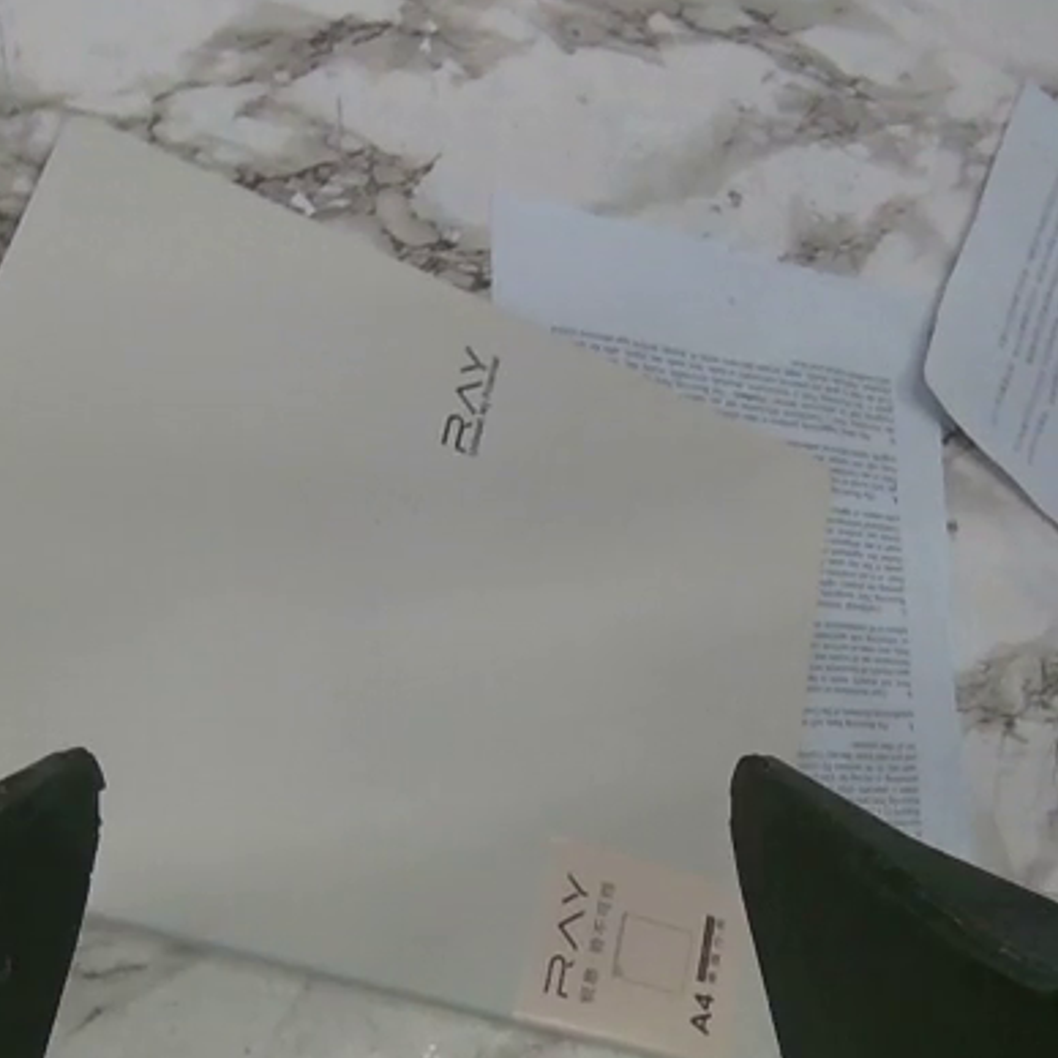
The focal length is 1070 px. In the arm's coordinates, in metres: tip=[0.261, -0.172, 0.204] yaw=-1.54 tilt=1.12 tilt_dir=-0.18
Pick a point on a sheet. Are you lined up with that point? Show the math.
Sheet: pixel (808, 355)
Going straight down, the gripper lands at: (195, 822)
Error right in the image: about 0.239 m
Error up in the image: about 0.192 m
Image right, in the arm's axes = (cos(yaw), sin(yaw)) = (cos(-1.54), sin(-1.54)) = (0.031, -1.000)
Image up, in the arm's axes = (-sin(yaw), cos(yaw)) = (1.000, 0.031)
Move = error right * image right + error up * image up = 0.239 * (0.031, -1.000) + 0.192 * (1.000, 0.031) = (0.199, -0.233) m
Target = tip + move = (0.261, -0.172) + (0.199, -0.233) = (0.460, -0.405) m
Length of the move = sqrt(0.199^2 + (-0.233)^2) = 0.306 m
Lined up (within 0.02 m)? 0.306 >= 0.02, so no
